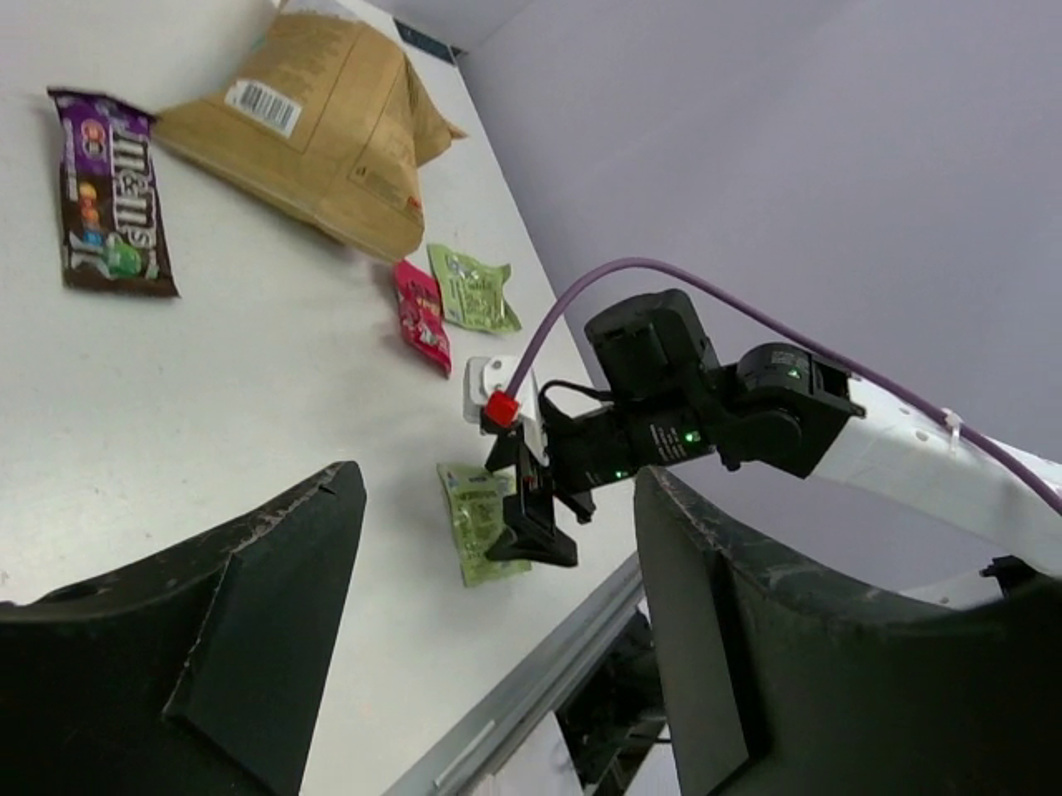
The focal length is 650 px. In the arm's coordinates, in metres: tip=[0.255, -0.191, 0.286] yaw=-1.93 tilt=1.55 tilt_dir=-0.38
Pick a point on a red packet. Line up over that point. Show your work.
Red packet: pixel (420, 315)
Going straight down, the gripper lands at: (19, 673)
Gap right in the picture ≈ 0.164 m
Gap up in the picture ≈ 0.329 m
Picture right, in the arm's axes = (cos(yaw), sin(yaw)) = (cos(-1.93), sin(-1.93)) = (-0.352, -0.936)
Picture up, in the arm's axes = (-sin(yaw), cos(yaw)) = (0.936, -0.352)
Move = gap right * picture right + gap up * picture up = 0.164 * (-0.352, -0.936) + 0.329 * (0.936, -0.352) = (0.250, -0.269) m
New position = tip + move = (0.255, -0.191) + (0.250, -0.269) = (0.505, -0.460) m
Distance to move = sqrt(0.250^2 + (-0.269)^2) = 0.367 m
Lined up before moving (within 0.02 m)? 0.367 >= 0.02, so no
